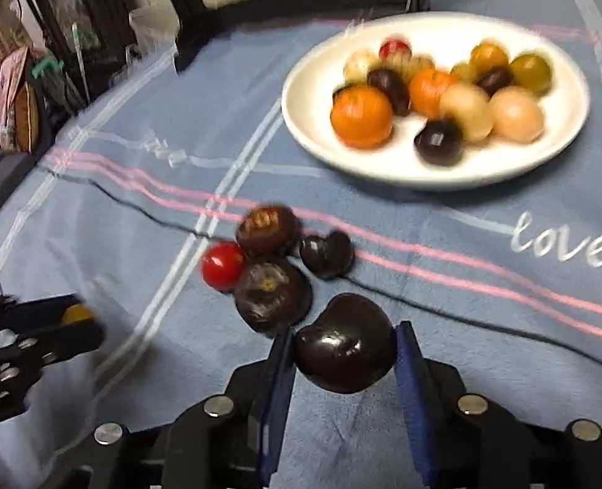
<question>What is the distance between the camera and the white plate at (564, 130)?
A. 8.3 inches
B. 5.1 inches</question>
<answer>A</answer>
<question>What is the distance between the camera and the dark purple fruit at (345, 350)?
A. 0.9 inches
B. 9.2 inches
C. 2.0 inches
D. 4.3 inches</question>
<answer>D</answer>
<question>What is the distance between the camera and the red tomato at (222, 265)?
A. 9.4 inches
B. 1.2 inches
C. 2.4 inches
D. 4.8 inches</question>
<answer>A</answer>
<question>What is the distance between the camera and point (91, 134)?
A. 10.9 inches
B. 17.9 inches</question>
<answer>B</answer>
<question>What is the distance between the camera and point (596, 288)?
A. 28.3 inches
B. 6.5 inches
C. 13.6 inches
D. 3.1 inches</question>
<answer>B</answer>
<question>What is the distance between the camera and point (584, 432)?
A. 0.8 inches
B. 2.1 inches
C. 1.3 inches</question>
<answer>B</answer>
